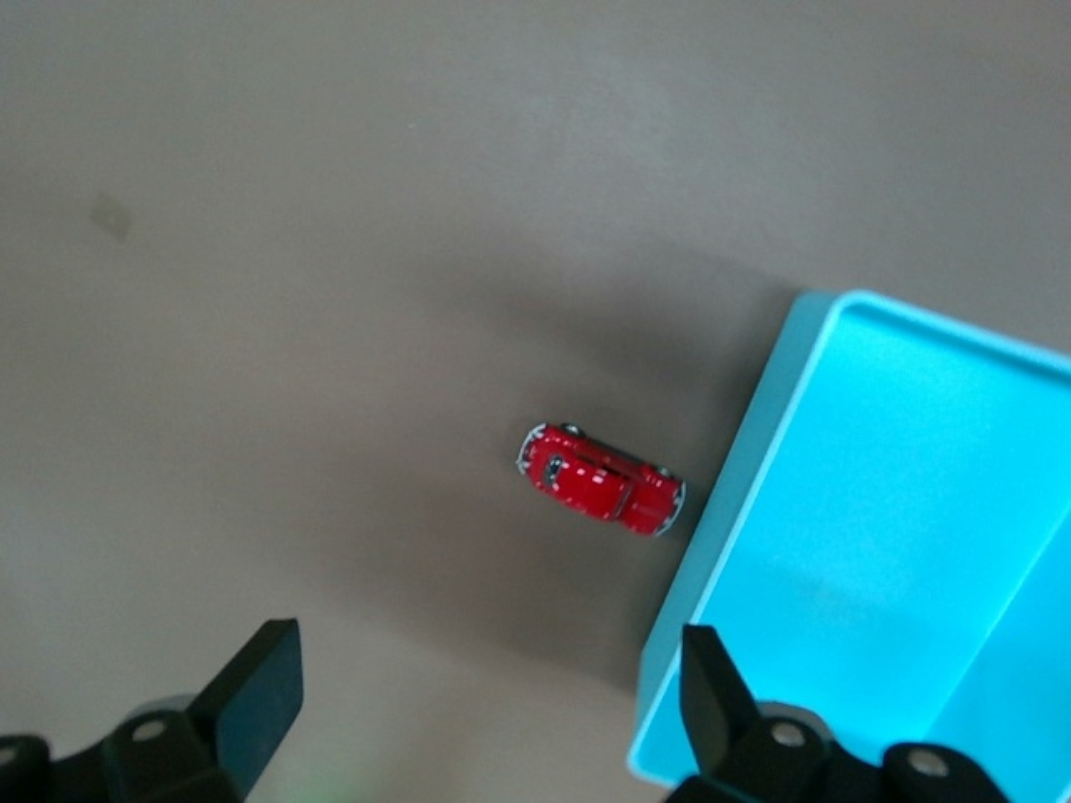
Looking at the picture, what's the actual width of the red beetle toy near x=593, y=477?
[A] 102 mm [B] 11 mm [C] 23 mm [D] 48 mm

[D]

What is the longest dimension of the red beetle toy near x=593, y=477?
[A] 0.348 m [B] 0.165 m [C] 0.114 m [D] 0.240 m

[C]

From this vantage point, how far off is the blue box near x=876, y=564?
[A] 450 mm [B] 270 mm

[A]

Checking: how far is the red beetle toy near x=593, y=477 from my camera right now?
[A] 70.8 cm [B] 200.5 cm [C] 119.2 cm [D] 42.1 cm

[D]

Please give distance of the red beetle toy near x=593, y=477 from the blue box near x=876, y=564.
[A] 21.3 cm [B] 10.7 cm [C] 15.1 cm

[A]

